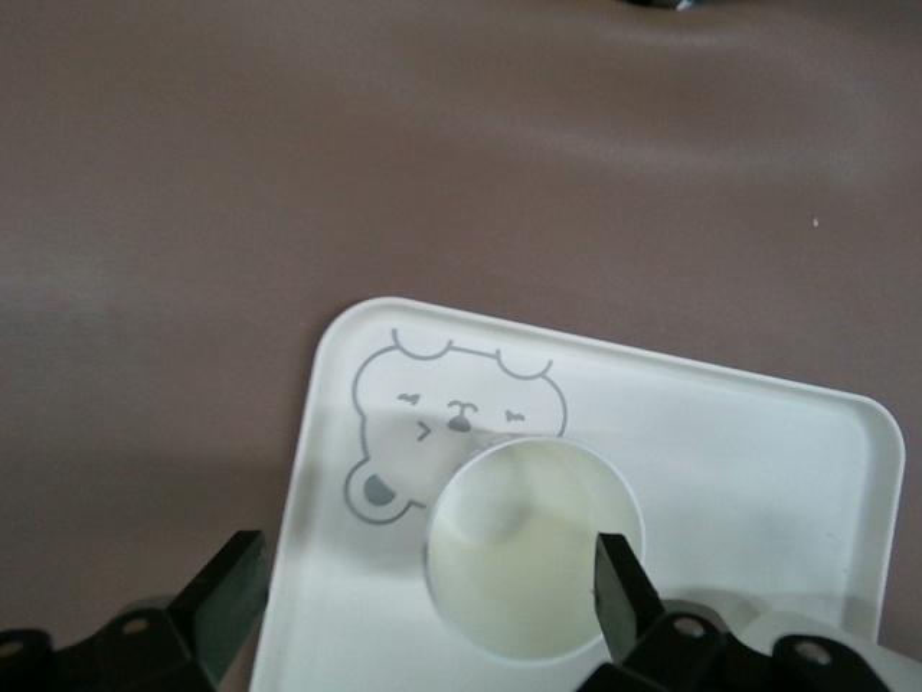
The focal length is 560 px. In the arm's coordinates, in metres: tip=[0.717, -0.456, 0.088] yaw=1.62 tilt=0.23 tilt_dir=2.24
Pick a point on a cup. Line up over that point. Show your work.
Cup: pixel (516, 519)
Spot straight below the gripper: (405, 496)
Gap right in the picture ≈ 0.053 m
Gap up in the picture ≈ -0.015 m
Picture right, in the arm's axes = (cos(yaw), sin(yaw)) = (cos(1.62), sin(1.62)) = (-0.049, 0.999)
Picture up, in the arm's axes = (-sin(yaw), cos(yaw)) = (-0.999, -0.049)
Move = gap right · picture right + gap up · picture up = 0.053 · (-0.049, 0.999) + (-0.015) · (-0.999, -0.049) = (0.012, 0.054) m
Target = tip + move = (0.717, -0.456) + (0.012, 0.054) = (0.729, -0.402) m
Length of the move = √(0.012² + 0.054²) = 0.055 m
Lined up before the move (within 0.02 m)? 0.055 ≥ 0.02, so no
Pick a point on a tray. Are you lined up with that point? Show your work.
Tray: pixel (764, 479)
Spot straight below the gripper: (405, 496)
Gap right in the picture ≈ 0.188 m
Gap up in the picture ≈ -0.002 m
Picture right, in the arm's axes = (cos(yaw), sin(yaw)) = (cos(1.62), sin(1.62)) = (-0.049, 0.999)
Picture up, in the arm's axes = (-sin(yaw), cos(yaw)) = (-0.999, -0.049)
Move = gap right · picture right + gap up · picture up = 0.188 · (-0.049, 0.999) + (-0.002) · (-0.999, -0.049) = (-0.007, 0.188) m
Target = tip + move = (0.717, -0.456) + (-0.007, 0.188) = (0.710, -0.268) m
Length of the move = √((-0.007)² + 0.188²) = 0.188 m
Lined up (within 0.02 m)? 0.188 ≥ 0.02, so no
